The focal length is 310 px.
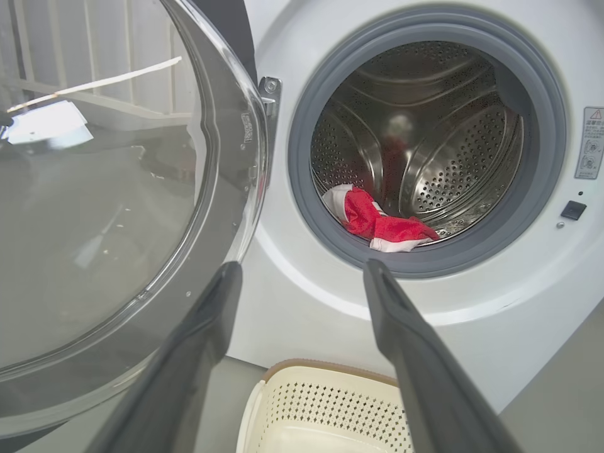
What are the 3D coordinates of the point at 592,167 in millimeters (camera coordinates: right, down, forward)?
(339, -69, 347)

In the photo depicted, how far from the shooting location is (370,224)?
513mm

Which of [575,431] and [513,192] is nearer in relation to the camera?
[513,192]

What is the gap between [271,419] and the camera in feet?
1.732

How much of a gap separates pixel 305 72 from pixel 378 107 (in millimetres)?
346

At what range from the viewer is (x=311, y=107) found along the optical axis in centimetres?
38.3

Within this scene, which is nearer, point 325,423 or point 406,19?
point 406,19

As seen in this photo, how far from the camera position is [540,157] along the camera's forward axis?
1.161 feet

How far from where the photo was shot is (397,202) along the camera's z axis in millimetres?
759

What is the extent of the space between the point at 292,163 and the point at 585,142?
34.7 cm

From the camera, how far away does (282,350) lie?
0.582m

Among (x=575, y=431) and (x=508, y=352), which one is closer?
(x=508, y=352)

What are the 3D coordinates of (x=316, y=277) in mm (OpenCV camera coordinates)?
(24, 82, 502)

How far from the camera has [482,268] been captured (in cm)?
43.7

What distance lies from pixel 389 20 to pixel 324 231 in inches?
10.96

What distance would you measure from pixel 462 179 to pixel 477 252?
1.130ft

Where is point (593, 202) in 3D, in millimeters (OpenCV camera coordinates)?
(355, -29, 364)

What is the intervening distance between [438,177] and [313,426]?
58.0 centimetres

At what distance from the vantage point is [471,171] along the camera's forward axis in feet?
2.299

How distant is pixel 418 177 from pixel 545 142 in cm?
38.0

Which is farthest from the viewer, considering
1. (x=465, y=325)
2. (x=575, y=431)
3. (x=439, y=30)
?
(x=575, y=431)

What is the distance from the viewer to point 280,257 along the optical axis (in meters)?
0.493

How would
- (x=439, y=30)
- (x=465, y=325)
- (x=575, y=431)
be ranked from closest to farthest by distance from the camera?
(x=439, y=30), (x=465, y=325), (x=575, y=431)
